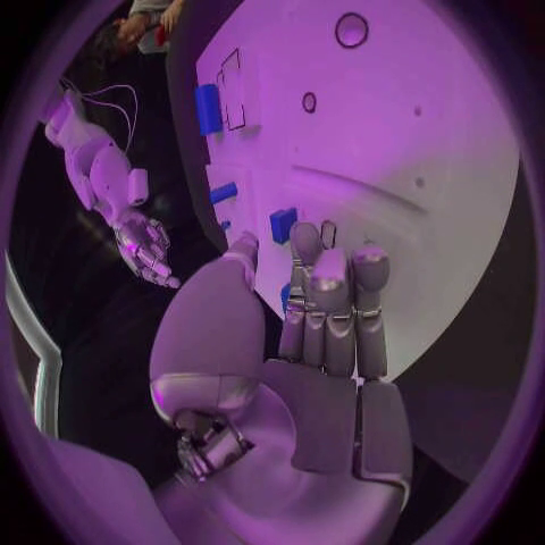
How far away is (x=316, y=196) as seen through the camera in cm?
12.9

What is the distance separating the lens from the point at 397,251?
0.292 ft

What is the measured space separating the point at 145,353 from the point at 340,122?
0.859m

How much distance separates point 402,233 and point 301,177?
0.309ft

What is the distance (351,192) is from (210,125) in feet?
0.708

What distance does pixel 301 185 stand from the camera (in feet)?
0.452

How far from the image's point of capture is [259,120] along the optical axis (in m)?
0.138

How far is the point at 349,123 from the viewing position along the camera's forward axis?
76 mm

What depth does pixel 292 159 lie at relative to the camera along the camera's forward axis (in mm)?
126

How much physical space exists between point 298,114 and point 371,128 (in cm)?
6.1

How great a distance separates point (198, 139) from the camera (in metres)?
0.289

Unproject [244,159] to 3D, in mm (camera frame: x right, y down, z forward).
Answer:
(-41, -123, 191)

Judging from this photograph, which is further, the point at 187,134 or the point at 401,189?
the point at 187,134

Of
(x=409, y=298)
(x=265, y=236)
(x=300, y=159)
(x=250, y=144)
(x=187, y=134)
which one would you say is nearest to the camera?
(x=409, y=298)

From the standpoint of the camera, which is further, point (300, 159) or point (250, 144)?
point (250, 144)

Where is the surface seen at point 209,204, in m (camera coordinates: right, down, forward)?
(-0.174, -0.143, 0.382)

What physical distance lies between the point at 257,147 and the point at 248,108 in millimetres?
41

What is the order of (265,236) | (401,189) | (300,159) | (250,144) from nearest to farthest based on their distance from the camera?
(401,189)
(300,159)
(250,144)
(265,236)

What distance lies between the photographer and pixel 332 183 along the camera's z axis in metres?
0.113

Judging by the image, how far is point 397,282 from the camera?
0.316ft

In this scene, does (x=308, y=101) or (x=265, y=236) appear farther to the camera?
(x=265, y=236)

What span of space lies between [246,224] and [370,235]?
183 mm

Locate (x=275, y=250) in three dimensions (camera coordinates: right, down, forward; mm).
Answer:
(1, -24, 216)
